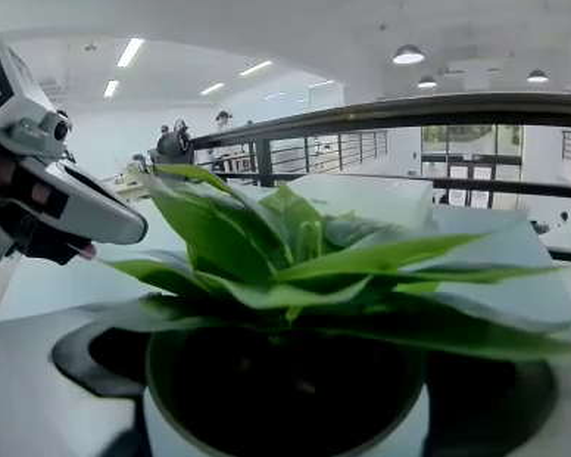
Q1. depth of the spot at (423, 182)
A1. ~43 centimeters

Q2. Find out if the spot at (237, 134) is farther than 69 centimeters from the camera
Return a boolean.
A2. True

Q3. Tell me how far into the scene the spot at (186, 2) sits, measured from the camera.
A3. ~150 centimeters

Q4. How far back from the lens is the spot at (278, 44)?
A4. ~261 centimeters

Q5. camera to the spot at (359, 87) distance pls
A5. ~490 centimeters

Q6. How far back from the lens is the spot at (153, 218)?
A6. ~61 centimeters

